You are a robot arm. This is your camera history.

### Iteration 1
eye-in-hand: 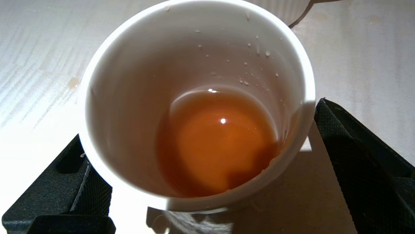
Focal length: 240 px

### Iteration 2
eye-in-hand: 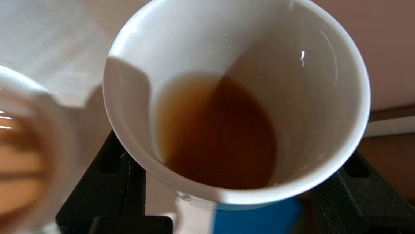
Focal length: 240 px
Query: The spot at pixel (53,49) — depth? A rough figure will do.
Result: about 22 cm

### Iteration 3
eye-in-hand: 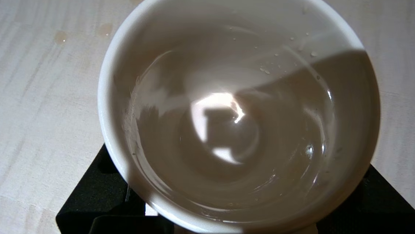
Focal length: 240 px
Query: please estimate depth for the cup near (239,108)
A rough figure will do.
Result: about 13 cm
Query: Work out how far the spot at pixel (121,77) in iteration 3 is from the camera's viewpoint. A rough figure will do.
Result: about 7 cm
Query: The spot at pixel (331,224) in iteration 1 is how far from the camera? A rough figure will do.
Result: about 15 cm
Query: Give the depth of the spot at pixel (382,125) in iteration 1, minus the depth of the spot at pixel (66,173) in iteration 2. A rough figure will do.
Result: -5 cm
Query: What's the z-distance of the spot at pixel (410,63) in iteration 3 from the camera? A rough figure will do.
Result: about 16 cm
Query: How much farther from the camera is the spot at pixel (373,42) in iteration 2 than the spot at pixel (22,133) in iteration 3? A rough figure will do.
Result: 14 cm
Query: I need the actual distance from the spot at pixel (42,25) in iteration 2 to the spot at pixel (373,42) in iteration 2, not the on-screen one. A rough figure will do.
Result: about 41 cm
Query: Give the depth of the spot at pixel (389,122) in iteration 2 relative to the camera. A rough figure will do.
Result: about 42 cm
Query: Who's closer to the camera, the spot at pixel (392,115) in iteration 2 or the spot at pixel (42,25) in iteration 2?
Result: the spot at pixel (42,25) in iteration 2
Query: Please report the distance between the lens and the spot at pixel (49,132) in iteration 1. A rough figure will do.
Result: about 20 cm
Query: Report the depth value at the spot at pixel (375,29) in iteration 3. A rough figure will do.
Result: about 17 cm
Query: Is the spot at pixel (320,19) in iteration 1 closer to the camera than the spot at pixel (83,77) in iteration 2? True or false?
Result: true
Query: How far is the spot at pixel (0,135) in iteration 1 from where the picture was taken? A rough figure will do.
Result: about 21 cm
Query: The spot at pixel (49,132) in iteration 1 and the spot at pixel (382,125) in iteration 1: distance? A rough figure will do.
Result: about 26 cm
